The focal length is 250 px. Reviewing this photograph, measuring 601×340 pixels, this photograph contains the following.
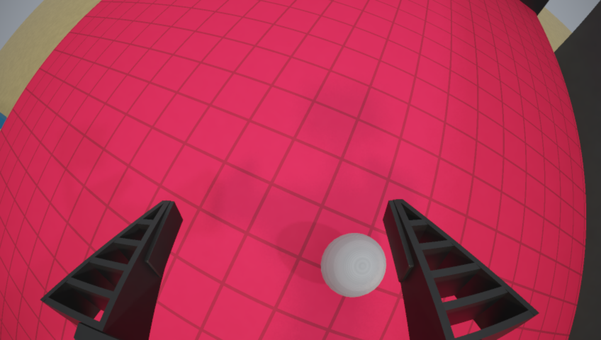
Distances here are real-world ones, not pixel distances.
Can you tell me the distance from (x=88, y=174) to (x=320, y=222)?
226 mm

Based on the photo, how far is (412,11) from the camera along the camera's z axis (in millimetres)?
286

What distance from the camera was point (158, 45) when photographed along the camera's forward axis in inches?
9.54

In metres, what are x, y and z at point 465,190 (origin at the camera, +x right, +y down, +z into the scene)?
(0.153, 0.019, 0.198)

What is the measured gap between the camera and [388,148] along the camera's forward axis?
208 millimetres

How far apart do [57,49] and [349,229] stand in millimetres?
523

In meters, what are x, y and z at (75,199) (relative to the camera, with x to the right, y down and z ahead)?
(-0.221, 0.029, 0.177)

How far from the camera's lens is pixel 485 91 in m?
0.243

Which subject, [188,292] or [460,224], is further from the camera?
[460,224]

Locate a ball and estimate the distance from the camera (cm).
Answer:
(353, 265), 13.5 cm

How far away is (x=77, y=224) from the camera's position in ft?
0.554

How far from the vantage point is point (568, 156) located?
224mm

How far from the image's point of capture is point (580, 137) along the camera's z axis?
0.329 meters

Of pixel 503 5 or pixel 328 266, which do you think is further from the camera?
pixel 503 5

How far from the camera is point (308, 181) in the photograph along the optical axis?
0.639 feet

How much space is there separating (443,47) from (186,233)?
0.353m

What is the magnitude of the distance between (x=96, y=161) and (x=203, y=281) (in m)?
0.160
